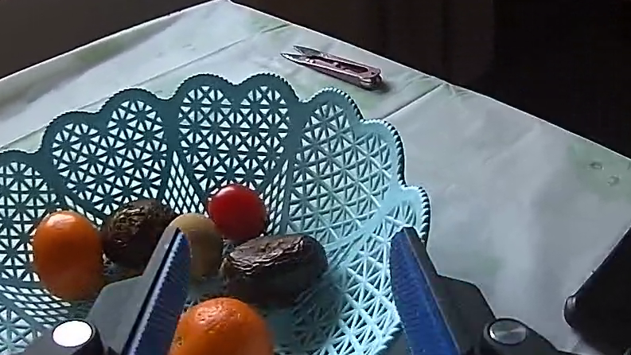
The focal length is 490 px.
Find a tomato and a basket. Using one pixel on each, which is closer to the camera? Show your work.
Tomato: at (237, 211), depth ≈ 21.7 cm
Basket: at (101, 153), depth ≈ 25.8 cm
Depths: 21.7 < 25.8
Closer to the camera: tomato
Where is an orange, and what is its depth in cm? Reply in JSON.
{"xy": [220, 351], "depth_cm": 14.2}
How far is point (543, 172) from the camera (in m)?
0.235
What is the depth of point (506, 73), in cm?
156.5
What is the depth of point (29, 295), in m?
0.200
